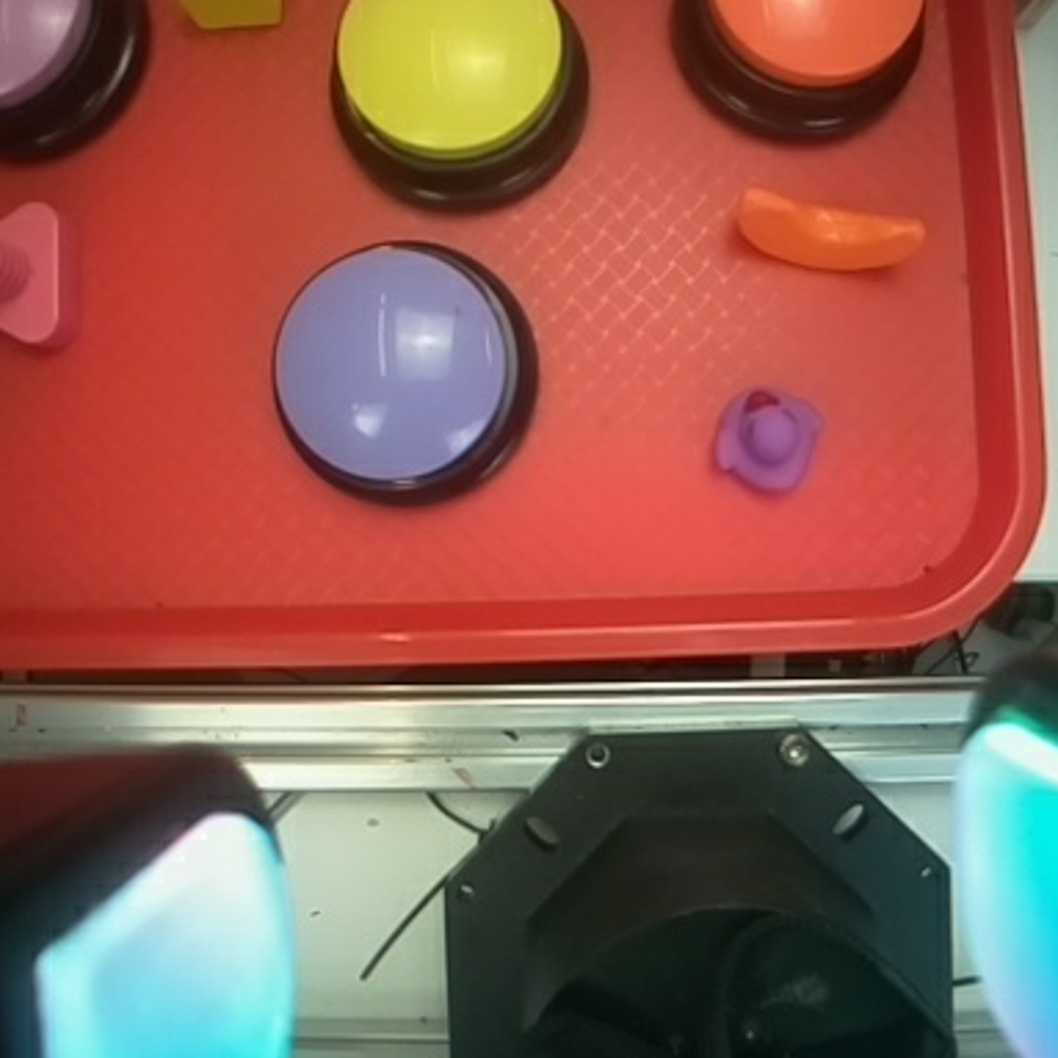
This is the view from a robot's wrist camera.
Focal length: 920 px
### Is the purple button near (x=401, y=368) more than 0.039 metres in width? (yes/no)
Yes.

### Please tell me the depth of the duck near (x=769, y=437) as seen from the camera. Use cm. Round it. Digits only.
29

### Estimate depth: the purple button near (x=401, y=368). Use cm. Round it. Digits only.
28

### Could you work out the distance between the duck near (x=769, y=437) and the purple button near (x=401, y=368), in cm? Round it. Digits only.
12

